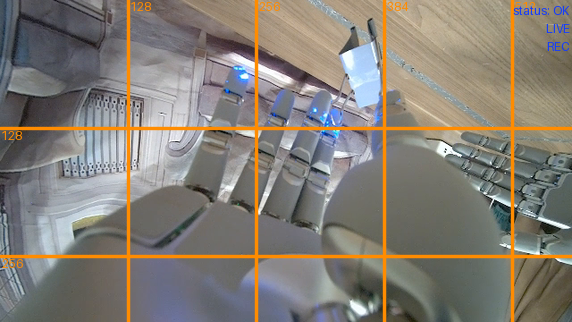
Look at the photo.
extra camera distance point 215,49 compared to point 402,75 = 2.8 in.
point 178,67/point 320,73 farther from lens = Point 320,73.
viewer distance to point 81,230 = 19.7 in.
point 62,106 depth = 16.3 in.
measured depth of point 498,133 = 19.5 in.
